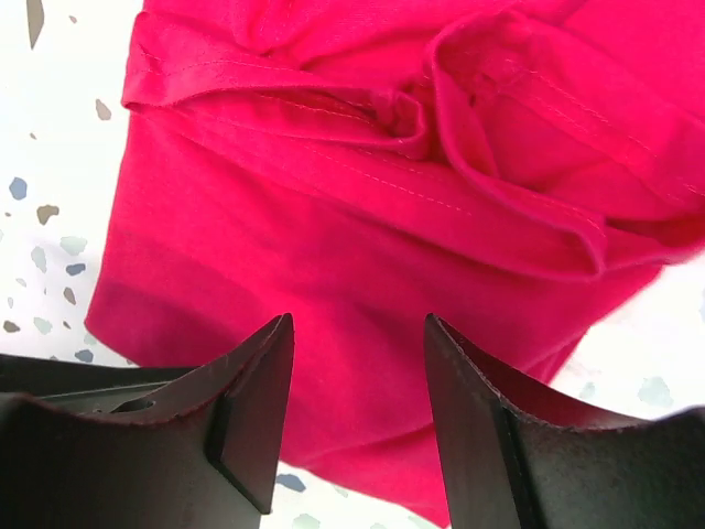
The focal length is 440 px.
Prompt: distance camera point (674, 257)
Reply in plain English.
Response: The camera is separated from point (674, 257) by 125 millimetres.

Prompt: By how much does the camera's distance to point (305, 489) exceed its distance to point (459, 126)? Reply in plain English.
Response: Depth-wise, point (305, 489) exceeds point (459, 126) by 122 millimetres.

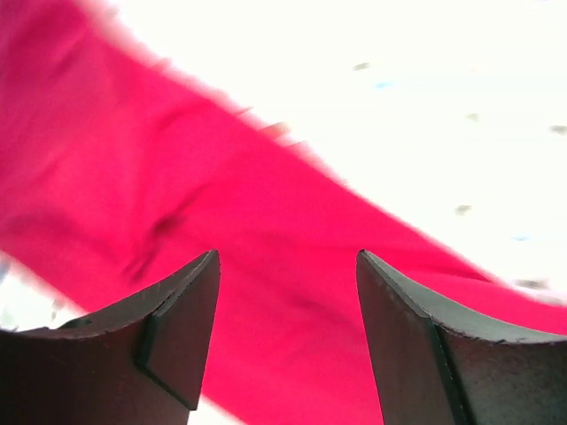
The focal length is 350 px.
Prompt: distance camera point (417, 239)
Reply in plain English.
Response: The camera is separated from point (417, 239) by 257 millimetres.

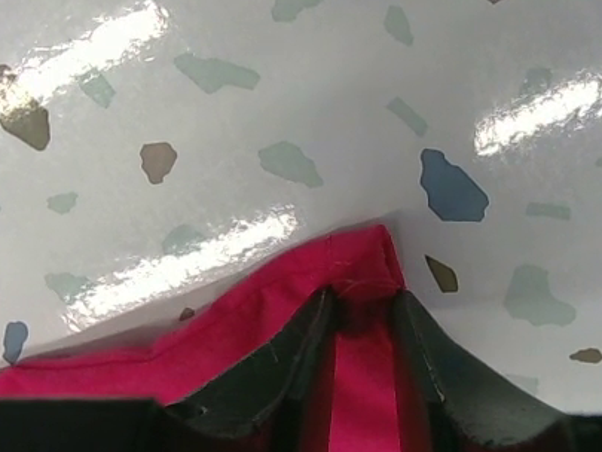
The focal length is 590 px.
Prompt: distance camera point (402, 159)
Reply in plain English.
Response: The camera is separated from point (402, 159) by 135 millimetres.

